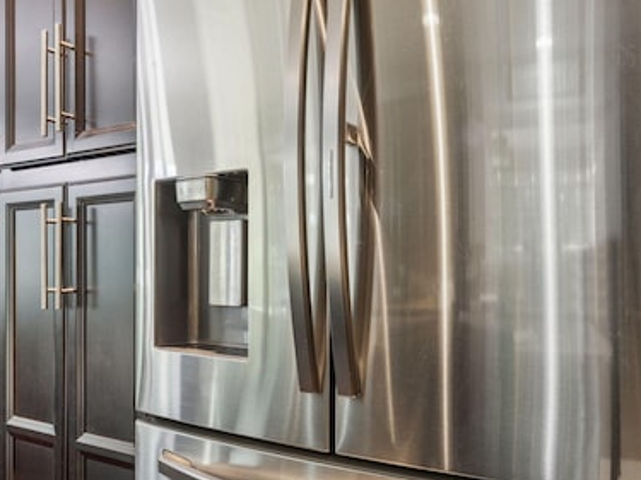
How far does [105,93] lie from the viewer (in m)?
1.49

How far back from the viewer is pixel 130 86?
144 cm

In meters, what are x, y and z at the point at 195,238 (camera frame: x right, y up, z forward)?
(-0.26, 0.00, 1.25)

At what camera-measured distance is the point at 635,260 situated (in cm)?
70

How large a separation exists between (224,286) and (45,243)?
2.16ft

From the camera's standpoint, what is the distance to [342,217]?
2.88 ft

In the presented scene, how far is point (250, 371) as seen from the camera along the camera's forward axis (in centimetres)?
102

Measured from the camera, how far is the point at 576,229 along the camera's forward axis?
728mm

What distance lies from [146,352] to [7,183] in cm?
84

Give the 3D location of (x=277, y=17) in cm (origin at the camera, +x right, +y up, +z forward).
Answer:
(-7, 37, 101)

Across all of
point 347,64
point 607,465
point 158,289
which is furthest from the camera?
point 158,289

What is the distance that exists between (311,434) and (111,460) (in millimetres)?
702

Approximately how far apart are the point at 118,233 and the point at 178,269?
278 mm

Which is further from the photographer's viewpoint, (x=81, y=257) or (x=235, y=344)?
(x=81, y=257)

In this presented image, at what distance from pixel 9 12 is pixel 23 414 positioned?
45.0 inches

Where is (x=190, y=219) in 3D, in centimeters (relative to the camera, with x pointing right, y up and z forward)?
(-27, 4, 125)

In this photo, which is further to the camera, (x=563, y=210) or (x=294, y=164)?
(x=294, y=164)

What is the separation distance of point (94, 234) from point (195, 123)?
0.51m

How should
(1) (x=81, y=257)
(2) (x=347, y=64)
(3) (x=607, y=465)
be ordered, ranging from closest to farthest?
(3) (x=607, y=465), (2) (x=347, y=64), (1) (x=81, y=257)

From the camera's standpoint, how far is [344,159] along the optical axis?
34.2 inches

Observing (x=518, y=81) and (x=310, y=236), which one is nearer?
(x=518, y=81)

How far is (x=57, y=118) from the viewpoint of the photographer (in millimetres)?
1544

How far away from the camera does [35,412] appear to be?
1605mm
